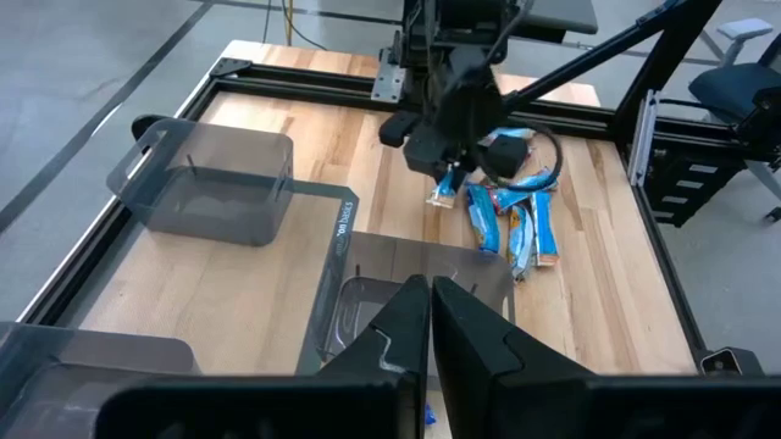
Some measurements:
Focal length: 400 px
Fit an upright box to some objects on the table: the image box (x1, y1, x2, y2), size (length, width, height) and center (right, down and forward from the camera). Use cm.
1. clear plastic bin: [107, 118, 293, 246]; [22.1, 14.8, 6.3]; [-24.1, -4.9, 53.1] cm

